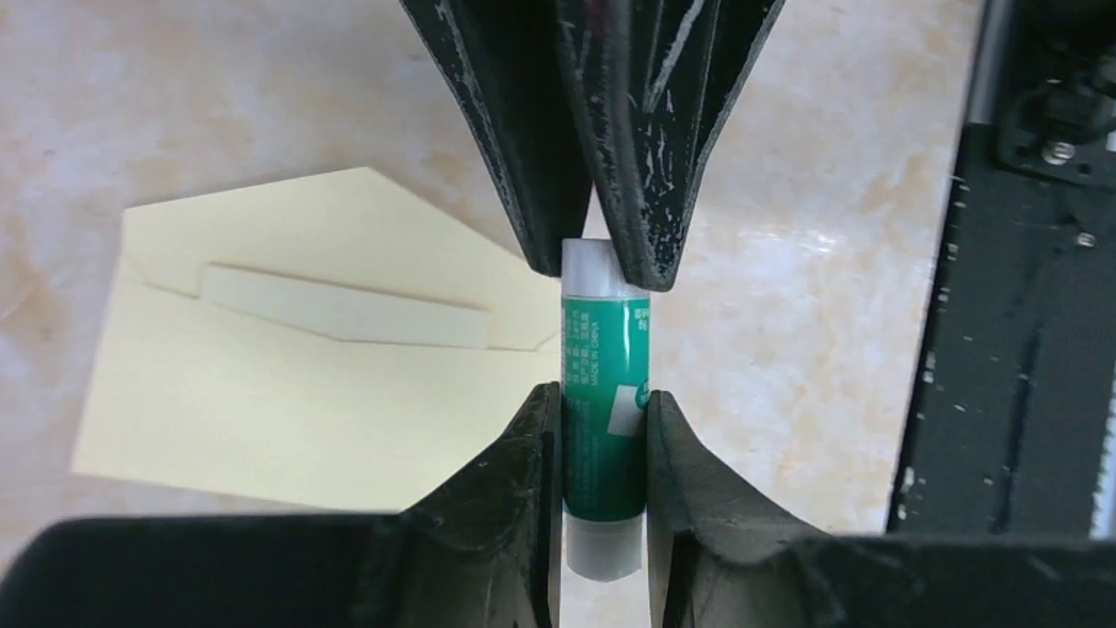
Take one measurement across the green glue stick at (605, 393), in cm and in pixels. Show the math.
Physical span ≈ 7.2 cm
Edge pixels: (605, 242), (605, 580)
Span in pixels = 580 - 242 = 338 px
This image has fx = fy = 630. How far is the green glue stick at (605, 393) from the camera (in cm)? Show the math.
Distance = focal length · physical span / span in pixels = 630 · 7.2 / 338 = 13.4 cm
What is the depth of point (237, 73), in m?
0.312
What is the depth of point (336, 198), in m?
0.314
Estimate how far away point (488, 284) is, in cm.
32.0
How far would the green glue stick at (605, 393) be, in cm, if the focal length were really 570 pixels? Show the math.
Distance = focal length · physical span / span in pixels = 570 · 7.2 / 338 = 12.1 cm
